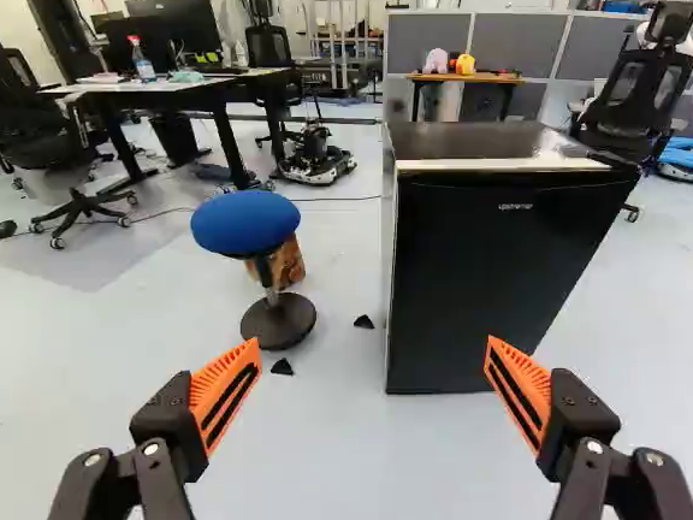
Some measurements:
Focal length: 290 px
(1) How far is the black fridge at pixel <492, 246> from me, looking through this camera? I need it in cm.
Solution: 60.4 cm or so.
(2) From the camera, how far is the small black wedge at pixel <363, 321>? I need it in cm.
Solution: 125.8 cm.
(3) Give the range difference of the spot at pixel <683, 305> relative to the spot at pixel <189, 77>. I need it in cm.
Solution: -70.1 cm, approximately.
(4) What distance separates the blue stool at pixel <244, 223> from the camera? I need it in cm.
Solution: Around 88.5 cm.
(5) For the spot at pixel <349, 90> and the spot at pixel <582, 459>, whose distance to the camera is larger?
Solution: Probably the spot at pixel <349, 90>.
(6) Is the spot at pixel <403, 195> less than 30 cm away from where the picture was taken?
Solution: no
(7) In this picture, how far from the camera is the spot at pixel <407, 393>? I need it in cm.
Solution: It's about 97.3 cm away.
